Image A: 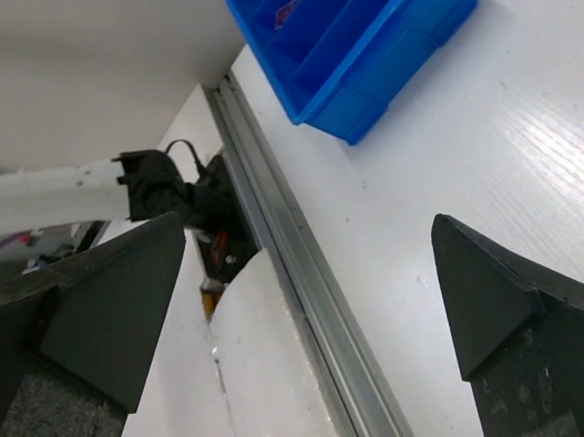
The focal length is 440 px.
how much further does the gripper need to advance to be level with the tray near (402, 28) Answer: 26.2 centimeters
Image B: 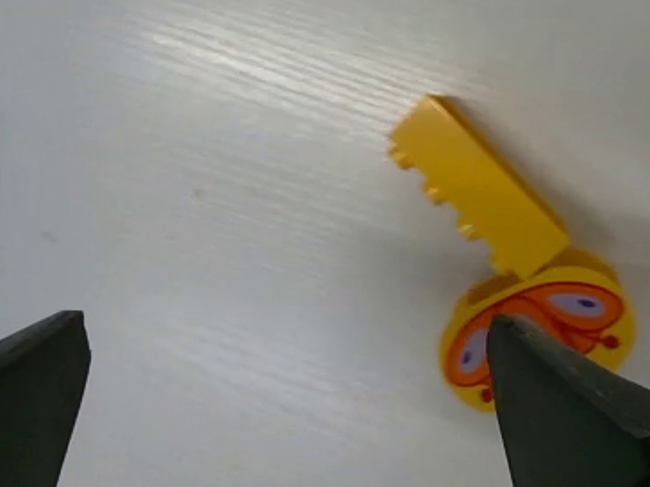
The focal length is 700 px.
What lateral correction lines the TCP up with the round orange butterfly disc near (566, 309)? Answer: right 8.5 centimeters
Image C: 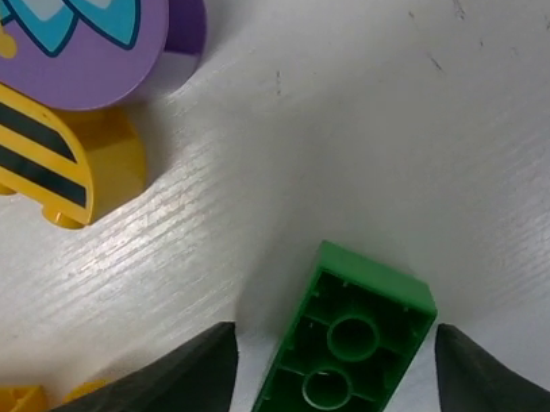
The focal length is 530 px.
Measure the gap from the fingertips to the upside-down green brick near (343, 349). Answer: 1.5 centimeters
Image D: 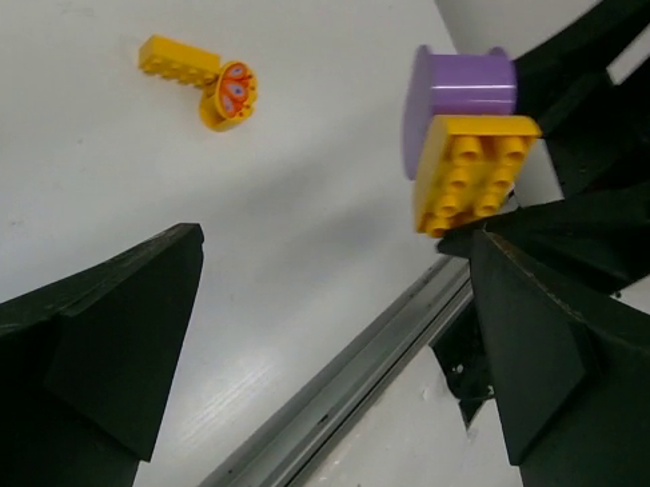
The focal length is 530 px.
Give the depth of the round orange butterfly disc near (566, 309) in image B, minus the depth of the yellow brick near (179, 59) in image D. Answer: -23.2 centimeters
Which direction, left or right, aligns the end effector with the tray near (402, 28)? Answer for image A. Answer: right
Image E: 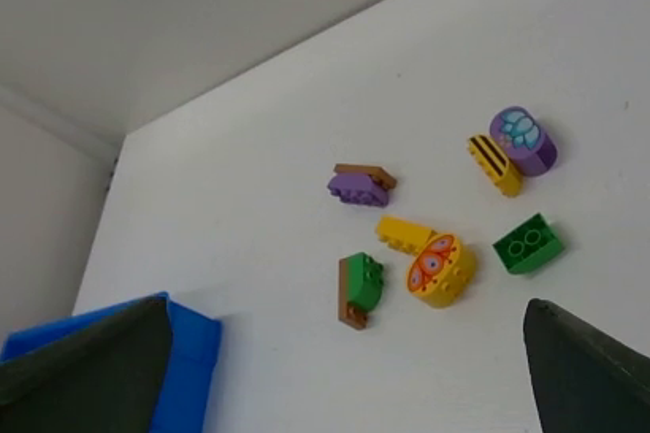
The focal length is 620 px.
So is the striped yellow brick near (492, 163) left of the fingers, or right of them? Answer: right
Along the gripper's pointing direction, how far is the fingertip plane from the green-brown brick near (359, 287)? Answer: 25.2 centimeters
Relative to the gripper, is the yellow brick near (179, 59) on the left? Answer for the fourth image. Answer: yep
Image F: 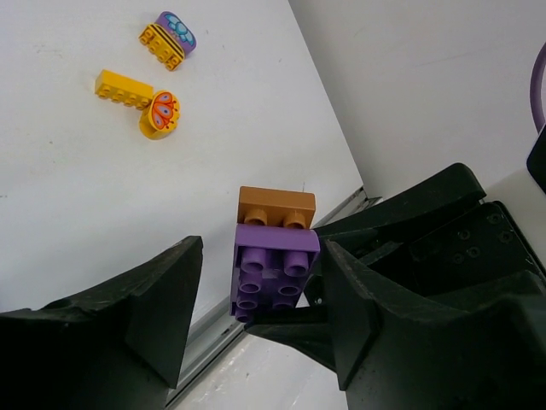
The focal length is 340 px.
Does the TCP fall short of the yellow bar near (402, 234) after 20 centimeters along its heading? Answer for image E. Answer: yep
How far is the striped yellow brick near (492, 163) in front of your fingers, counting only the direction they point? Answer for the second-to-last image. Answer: 31.9 centimeters
